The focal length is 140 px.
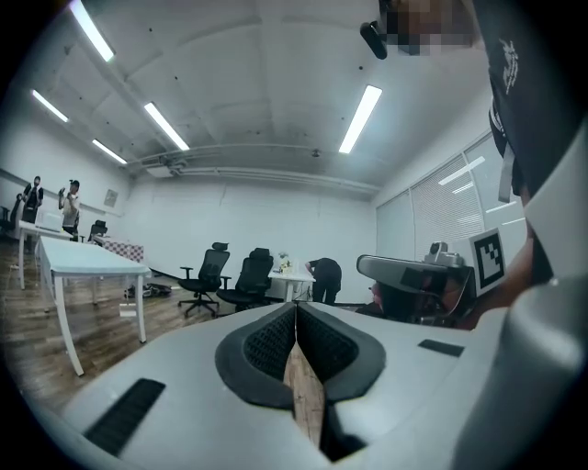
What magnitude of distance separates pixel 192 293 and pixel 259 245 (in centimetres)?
174.7

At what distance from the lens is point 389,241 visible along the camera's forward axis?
8.286 ft

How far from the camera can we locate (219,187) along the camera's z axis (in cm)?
329.0

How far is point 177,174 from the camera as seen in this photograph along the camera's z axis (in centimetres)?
319.2

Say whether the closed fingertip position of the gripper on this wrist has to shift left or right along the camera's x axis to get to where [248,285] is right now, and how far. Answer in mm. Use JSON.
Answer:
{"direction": "left", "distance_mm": 702}

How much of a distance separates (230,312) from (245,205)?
7.716 ft

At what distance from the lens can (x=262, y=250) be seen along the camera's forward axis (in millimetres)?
2818

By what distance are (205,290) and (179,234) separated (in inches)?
89.20

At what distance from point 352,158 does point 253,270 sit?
3158 mm

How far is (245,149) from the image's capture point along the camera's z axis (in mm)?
2951

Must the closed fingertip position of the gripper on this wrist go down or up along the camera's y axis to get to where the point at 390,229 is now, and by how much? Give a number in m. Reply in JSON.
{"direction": "up", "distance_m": 0.171}

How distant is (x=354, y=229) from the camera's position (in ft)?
10.377

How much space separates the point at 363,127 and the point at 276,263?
2935 millimetres

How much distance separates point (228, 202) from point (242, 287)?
2234 mm

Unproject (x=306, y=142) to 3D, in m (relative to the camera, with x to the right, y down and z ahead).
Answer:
(0.269, -2.118, 2.837)

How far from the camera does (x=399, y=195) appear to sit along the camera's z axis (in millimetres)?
2252

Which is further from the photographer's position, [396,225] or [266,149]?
[266,149]

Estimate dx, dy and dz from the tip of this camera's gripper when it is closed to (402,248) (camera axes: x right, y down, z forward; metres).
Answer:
(1.904, 0.186, 1.979)

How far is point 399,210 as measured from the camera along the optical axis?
2.255 metres

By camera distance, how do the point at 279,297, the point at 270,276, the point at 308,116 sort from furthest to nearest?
the point at 279,297, the point at 308,116, the point at 270,276

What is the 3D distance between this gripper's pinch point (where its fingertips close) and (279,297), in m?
3.115

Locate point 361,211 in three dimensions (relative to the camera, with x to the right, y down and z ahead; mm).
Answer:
(1672, -583, 3253)

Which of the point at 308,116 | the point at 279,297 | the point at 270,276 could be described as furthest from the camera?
the point at 279,297

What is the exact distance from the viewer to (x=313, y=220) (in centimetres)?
317.9

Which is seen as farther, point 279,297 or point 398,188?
point 279,297

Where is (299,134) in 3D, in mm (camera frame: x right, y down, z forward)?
(96, -2199, 2646)

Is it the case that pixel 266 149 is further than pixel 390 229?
Yes
